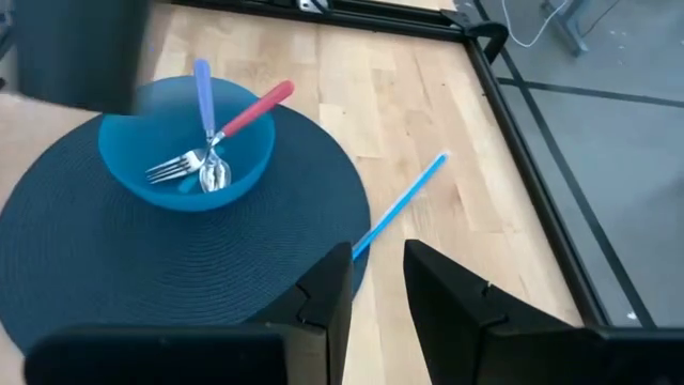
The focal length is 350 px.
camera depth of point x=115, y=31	17 centimetres.
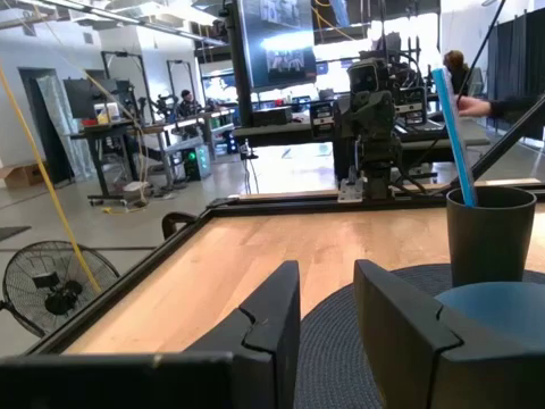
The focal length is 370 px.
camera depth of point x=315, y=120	60 centimetres.
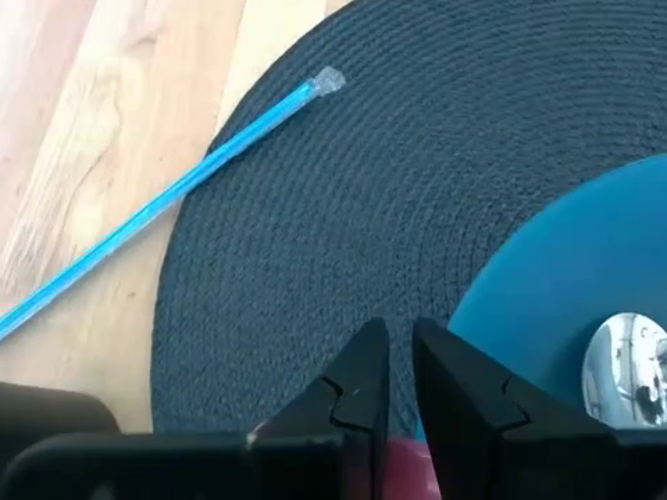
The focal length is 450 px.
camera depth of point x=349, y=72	22 centimetres.
